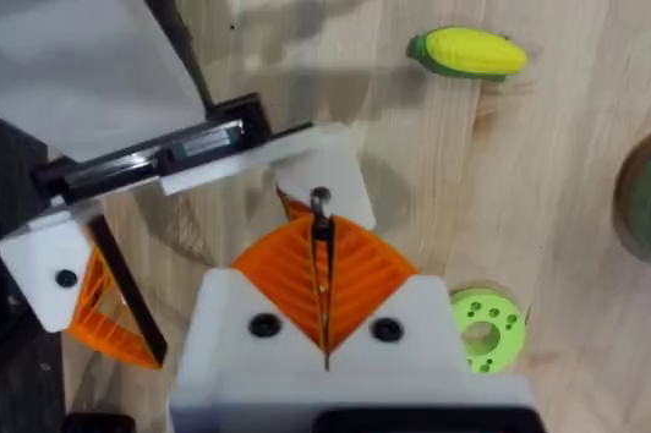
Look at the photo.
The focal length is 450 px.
Query: Estimate the distance between the camera and the white holder. [mm]
Result: 206 millimeters
Query: How long is the vegetable, measured along its longest visible side? [mm]
Result: 90 millimeters
